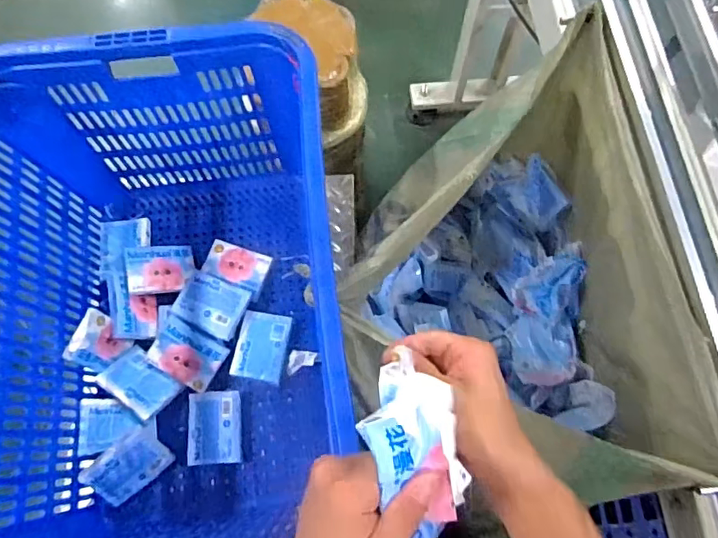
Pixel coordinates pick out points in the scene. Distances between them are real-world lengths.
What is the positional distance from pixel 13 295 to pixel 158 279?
9.81 inches

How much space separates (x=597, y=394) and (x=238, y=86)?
76.3 centimetres

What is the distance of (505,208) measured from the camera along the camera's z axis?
3.451ft

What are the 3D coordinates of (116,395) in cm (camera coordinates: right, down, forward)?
(-42.2, 22.2, 94.6)

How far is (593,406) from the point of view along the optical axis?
31.94 inches

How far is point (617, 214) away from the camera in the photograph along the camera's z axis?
73.6 cm

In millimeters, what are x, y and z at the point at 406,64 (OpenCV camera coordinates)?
(250, -1075, 2771)

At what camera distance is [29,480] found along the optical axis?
80.5cm

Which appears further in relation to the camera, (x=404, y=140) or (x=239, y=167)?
(x=404, y=140)

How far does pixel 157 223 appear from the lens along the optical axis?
112.5 cm

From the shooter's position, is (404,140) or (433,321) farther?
(404,140)

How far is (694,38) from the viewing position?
747mm

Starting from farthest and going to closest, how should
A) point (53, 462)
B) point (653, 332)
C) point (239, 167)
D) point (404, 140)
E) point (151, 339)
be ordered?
point (404, 140) → point (239, 167) → point (151, 339) → point (53, 462) → point (653, 332)

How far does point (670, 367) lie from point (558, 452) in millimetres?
171

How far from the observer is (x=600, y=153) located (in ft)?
2.545

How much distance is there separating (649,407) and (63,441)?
90.9cm

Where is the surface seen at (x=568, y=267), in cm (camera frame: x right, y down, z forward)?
(33.6, -0.2, 84.1)

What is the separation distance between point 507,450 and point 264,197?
84.3 cm

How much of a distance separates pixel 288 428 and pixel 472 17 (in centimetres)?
123.3

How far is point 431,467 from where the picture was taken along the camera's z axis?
338mm

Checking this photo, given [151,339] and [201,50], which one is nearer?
[201,50]

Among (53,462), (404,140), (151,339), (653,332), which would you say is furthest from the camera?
(404,140)

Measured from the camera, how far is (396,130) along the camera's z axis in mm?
2115
